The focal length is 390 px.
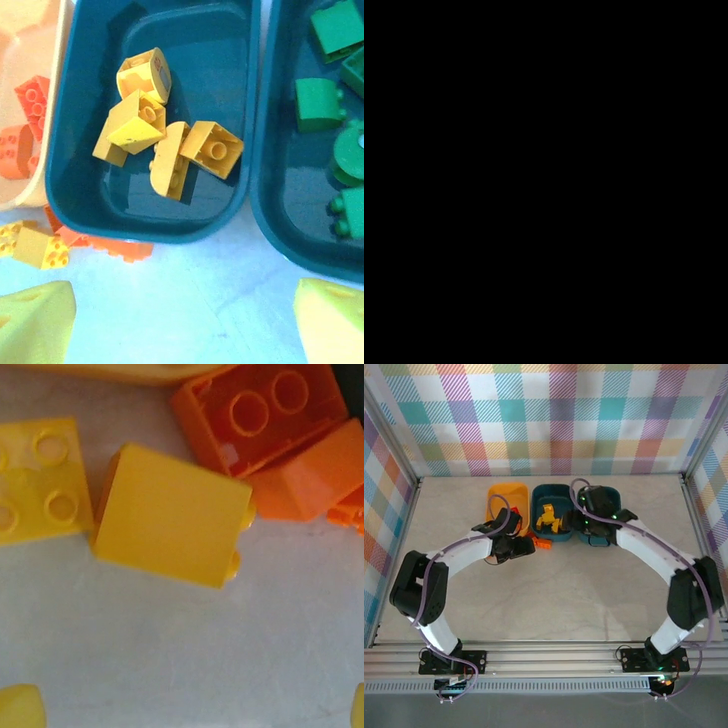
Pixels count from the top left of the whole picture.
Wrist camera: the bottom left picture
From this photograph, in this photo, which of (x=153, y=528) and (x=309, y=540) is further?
(x=309, y=540)

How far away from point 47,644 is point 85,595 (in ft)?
0.069

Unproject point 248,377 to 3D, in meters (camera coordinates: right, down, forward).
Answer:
(0.020, -0.052, 0.120)

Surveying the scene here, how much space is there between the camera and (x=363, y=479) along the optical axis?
12.2 cm

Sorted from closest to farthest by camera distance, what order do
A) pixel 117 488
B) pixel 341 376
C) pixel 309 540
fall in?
pixel 117 488
pixel 341 376
pixel 309 540

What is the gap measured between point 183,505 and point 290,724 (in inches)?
4.41

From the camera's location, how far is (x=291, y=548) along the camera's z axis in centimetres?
15.3

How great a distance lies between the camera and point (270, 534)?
0.492 feet

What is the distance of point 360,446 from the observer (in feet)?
0.395

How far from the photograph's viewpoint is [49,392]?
0.124m

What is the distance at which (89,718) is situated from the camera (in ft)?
0.455

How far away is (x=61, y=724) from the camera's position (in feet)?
0.447

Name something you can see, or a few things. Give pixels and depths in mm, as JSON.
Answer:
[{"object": "table", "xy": [200, 645], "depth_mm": 147}]

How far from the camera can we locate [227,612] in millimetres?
149

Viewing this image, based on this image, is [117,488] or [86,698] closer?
[117,488]

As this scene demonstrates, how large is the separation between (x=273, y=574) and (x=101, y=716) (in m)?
0.083

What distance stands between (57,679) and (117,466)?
0.256 feet

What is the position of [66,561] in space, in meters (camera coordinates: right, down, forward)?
(-0.039, 0.005, 0.131)
